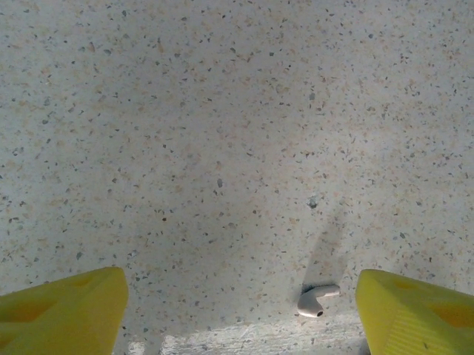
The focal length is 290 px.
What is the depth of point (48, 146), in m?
0.17
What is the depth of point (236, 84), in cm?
18.7
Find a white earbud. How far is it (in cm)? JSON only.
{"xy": [307, 302], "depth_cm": 18.4}
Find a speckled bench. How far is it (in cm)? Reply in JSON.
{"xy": [222, 134], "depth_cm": 18.6}
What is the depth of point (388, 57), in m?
0.20
